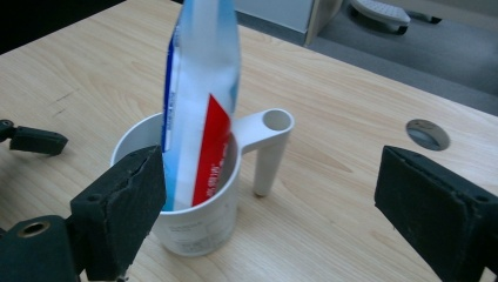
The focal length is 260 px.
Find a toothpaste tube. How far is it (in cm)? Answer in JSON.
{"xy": [202, 62], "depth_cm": 13.4}
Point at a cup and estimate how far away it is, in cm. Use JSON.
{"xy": [193, 230], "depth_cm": 15.3}
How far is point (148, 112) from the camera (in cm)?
30.3
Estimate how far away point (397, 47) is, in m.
1.51
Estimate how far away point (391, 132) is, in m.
0.30
